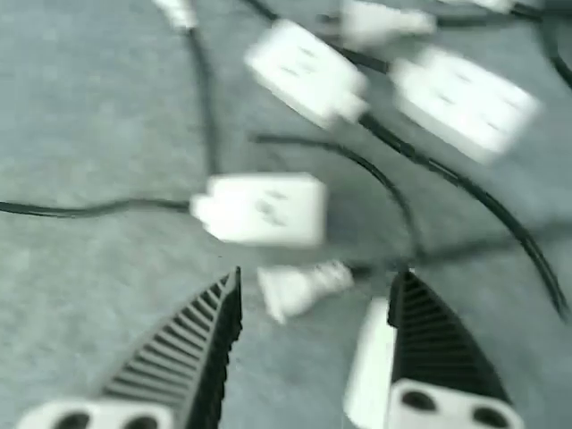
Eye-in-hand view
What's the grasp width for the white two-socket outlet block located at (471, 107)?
3.3 centimeters
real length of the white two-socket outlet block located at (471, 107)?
6.0 centimeters
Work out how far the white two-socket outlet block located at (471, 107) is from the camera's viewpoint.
17.0 centimeters
